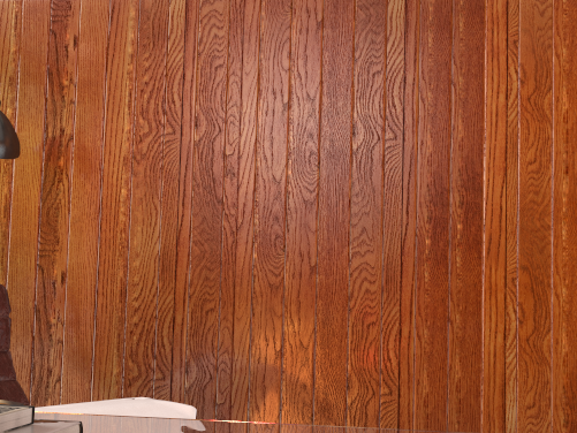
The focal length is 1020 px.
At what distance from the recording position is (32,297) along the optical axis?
3.90 metres

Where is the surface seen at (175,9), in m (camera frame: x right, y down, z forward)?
(-0.43, -0.78, 3.86)

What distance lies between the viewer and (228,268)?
376 centimetres

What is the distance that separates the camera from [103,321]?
384 centimetres

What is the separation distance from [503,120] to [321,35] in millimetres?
738

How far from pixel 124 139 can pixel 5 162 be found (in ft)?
1.58

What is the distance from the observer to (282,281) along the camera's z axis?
146 inches

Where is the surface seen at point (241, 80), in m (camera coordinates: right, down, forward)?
(-0.18, -0.51, 3.80)

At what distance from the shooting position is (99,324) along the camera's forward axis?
3843mm

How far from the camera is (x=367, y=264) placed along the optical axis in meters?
3.66

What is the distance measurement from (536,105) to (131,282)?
63.4 inches

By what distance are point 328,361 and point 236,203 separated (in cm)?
66

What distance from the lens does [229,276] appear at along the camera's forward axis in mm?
3759

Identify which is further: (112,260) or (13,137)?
(112,260)

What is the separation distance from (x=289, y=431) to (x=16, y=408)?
52cm

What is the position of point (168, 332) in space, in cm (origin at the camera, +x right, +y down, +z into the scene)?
(-44, 42, 379)

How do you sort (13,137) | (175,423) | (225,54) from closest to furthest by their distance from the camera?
(175,423)
(13,137)
(225,54)

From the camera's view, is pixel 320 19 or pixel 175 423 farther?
pixel 320 19

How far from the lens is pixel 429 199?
3.63 m

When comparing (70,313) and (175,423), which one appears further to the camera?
(70,313)

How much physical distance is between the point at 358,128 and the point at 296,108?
0.24 metres

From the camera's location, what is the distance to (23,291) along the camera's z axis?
3.91 metres

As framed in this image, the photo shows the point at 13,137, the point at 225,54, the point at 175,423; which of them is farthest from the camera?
the point at 225,54
